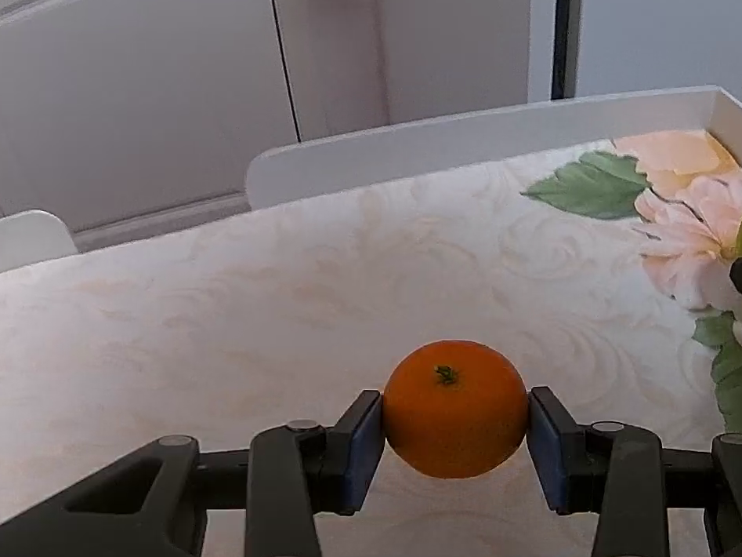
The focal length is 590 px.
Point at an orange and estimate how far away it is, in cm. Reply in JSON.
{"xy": [454, 401], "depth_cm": 13.2}
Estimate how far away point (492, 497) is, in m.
0.180
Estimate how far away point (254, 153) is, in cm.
118.8
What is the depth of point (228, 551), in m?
0.165
